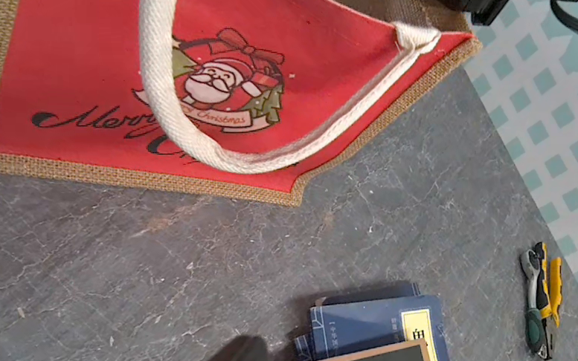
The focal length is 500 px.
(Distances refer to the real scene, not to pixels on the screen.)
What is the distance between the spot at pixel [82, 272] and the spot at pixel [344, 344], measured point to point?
8.5 inches
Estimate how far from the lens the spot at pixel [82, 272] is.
15.3 inches
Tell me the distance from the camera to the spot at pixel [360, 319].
18.0 inches
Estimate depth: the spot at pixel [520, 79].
29.0 inches
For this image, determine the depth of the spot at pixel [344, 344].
17.3 inches
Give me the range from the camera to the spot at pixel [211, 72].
12.6 inches
